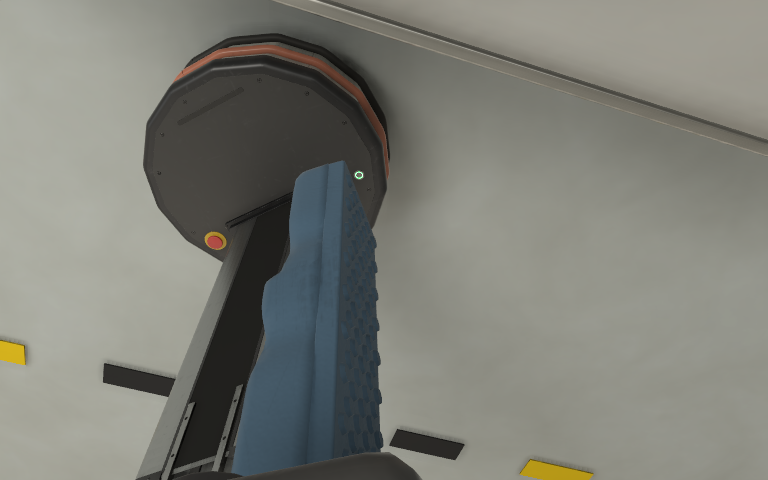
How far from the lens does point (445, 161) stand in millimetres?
1501

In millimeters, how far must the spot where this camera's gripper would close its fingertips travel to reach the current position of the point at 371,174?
1124

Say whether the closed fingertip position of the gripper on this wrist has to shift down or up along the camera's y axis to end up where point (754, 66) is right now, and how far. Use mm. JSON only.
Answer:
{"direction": "up", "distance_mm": 134}

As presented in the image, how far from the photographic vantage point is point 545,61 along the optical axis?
529mm

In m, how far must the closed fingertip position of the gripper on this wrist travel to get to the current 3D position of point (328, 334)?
0.051

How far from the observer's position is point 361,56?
1.360m

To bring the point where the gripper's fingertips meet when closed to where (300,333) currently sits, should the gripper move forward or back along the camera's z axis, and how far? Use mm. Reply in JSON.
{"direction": "back", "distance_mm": 44}

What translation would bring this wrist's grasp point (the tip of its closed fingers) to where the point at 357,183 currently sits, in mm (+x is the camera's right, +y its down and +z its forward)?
(-49, -106, 1130)

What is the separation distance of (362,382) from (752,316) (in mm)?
1958

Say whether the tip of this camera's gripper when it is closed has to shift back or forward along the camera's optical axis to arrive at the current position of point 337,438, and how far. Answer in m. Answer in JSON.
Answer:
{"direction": "back", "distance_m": 0.058}

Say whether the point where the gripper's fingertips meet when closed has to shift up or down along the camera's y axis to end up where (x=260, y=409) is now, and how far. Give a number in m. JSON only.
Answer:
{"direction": "down", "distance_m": 0.031}

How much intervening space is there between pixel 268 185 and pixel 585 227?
82.0 centimetres

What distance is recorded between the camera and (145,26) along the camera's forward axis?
1340mm

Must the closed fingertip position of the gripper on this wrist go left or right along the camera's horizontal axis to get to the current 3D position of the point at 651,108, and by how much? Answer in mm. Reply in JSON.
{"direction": "right", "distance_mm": 256}

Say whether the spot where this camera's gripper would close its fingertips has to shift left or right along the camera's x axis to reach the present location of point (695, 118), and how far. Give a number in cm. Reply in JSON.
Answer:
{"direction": "right", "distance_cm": 30.1}

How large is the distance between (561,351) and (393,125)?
87.9 cm

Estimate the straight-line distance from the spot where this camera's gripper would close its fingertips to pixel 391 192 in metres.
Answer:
1.425

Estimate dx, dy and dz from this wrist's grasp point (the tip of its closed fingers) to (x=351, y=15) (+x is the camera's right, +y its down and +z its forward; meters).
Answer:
(-0.024, -0.188, 0.411)

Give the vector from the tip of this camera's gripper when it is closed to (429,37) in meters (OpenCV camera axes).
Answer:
(0.045, -0.172, 0.420)

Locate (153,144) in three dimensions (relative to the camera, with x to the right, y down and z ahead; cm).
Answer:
(-45.5, -18.9, 123.3)
